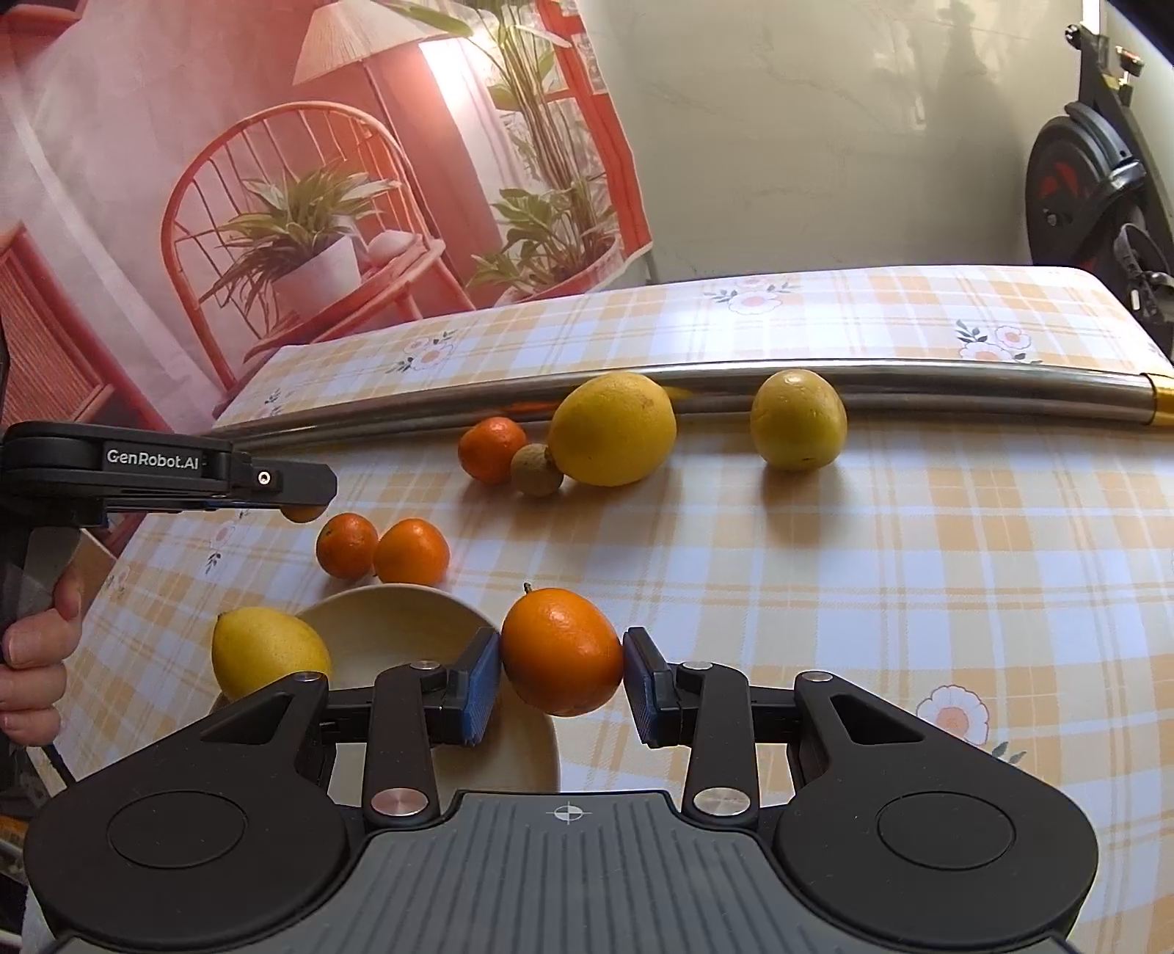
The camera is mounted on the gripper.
(1) Quick check: the mandarin at <560, 647> wider than 0.6 inches?
Solution: Yep.
(2) Which object, the mandarin at <560, 647> or the smaller yellow fruit at <536, 475>, has more distance to the camera?
Solution: The smaller yellow fruit.
(3) Tell me the distance from the camera to the large lemon at <613, 428>. Round it.
Solution: ~10 inches.
(4) Does a 4.7 inches opening suffice to grasp the large lemon at <613, 428> across its width?
Solution: Yep.
